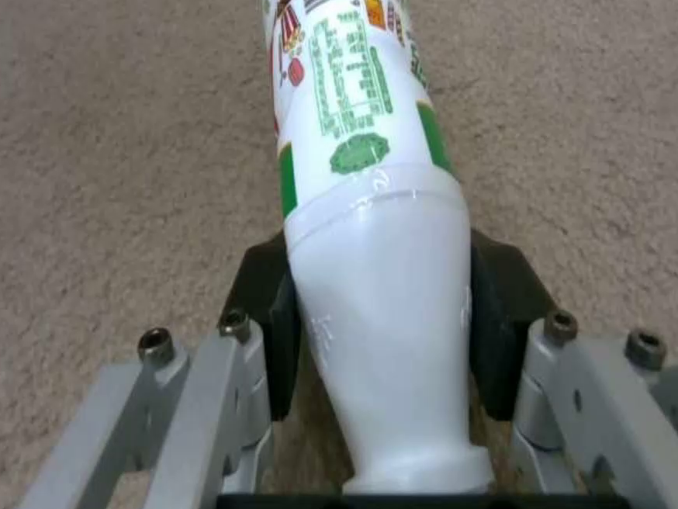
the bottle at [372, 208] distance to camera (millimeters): 90
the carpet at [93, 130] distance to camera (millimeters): 174
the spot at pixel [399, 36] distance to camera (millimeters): 114
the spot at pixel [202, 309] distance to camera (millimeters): 139
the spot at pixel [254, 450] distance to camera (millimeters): 86
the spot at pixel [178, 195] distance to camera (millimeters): 158
